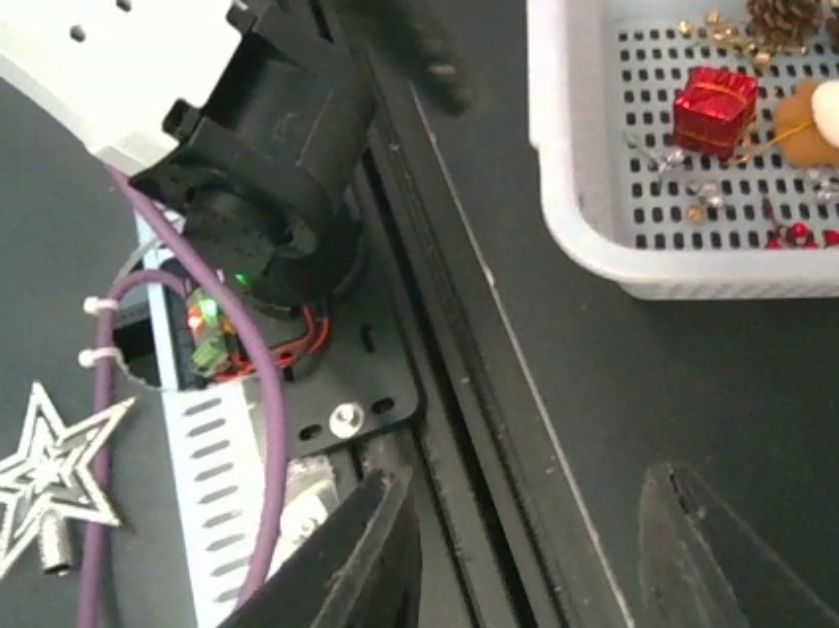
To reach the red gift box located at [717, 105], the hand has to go right.
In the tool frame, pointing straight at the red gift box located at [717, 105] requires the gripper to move down.
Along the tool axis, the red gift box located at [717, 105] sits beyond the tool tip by 322 mm.
